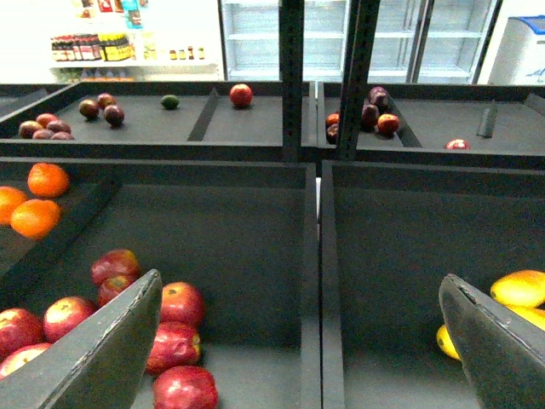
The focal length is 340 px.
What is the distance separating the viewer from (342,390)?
16.63 inches

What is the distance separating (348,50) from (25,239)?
83.9 centimetres

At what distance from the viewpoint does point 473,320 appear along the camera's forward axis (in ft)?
0.280

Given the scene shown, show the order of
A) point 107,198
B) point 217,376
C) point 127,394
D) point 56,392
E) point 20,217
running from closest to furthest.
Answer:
point 56,392 < point 127,394 < point 217,376 < point 20,217 < point 107,198

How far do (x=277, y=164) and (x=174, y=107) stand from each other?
2.502 feet

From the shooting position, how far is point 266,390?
47.5cm

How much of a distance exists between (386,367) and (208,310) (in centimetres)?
30.6

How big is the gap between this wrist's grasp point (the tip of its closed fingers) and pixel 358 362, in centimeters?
48.0

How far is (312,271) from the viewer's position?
0.603m

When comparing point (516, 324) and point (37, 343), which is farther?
point (37, 343)

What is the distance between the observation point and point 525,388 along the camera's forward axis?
71 millimetres

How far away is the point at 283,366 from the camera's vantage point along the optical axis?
1.660 ft

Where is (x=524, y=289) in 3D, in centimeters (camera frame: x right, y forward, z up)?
(42.5, 56.5, -13.6)

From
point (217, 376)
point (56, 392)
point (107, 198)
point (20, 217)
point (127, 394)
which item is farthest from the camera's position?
point (107, 198)

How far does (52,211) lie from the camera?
753 mm

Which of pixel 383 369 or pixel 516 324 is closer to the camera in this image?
pixel 516 324

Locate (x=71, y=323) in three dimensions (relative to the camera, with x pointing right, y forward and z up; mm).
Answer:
(-312, 523, -178)

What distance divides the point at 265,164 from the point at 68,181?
0.548m

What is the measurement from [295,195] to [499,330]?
0.850 meters

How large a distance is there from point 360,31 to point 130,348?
82.1 centimetres

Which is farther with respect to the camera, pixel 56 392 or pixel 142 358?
pixel 142 358

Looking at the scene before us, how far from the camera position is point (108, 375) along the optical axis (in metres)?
0.073

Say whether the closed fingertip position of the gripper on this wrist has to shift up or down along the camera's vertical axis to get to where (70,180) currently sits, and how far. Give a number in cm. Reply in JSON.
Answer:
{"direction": "up", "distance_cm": 10.5}

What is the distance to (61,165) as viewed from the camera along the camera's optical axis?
95.6cm

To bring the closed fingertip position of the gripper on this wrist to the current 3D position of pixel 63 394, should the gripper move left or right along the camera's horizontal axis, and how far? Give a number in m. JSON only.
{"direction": "left", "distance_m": 0.045}

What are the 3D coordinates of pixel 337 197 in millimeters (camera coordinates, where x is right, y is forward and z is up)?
(173, 909, 31)

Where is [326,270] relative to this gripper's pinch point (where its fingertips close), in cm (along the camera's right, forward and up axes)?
(8.7, 49.6, -8.6)
